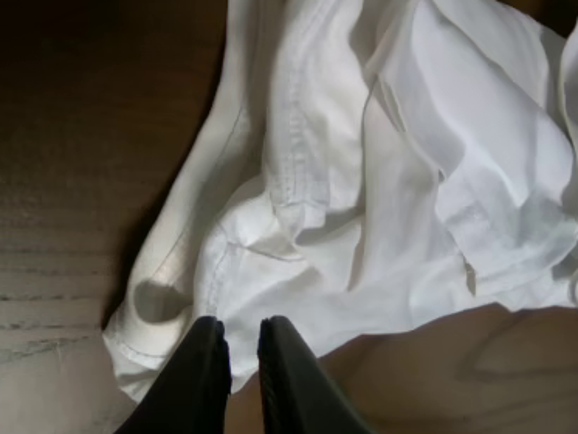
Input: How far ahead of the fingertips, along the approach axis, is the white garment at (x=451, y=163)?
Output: 0.095 m
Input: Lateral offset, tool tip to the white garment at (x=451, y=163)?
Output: 0.076 m right
